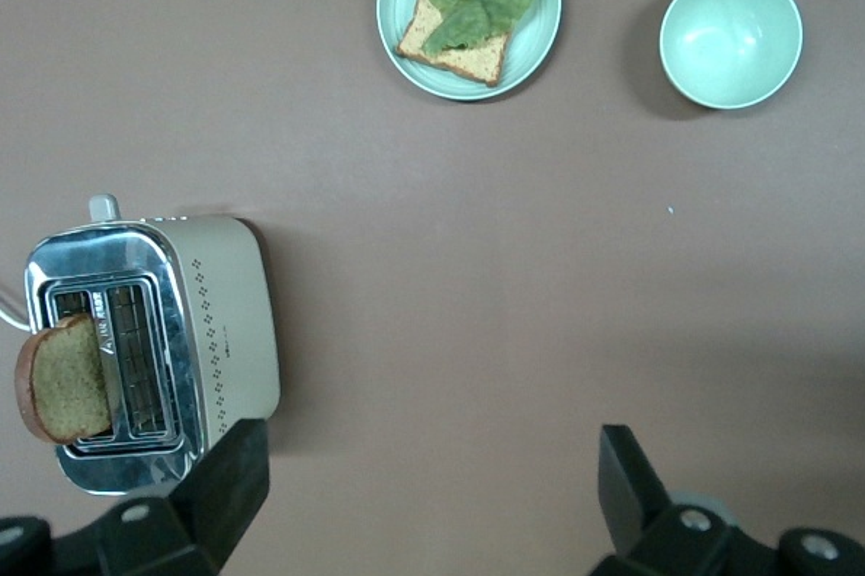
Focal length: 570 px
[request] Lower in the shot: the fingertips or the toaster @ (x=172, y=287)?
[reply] the fingertips
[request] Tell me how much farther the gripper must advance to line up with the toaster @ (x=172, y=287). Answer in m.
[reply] ~0.333m
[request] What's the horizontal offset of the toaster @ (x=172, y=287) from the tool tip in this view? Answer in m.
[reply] left by 0.254m
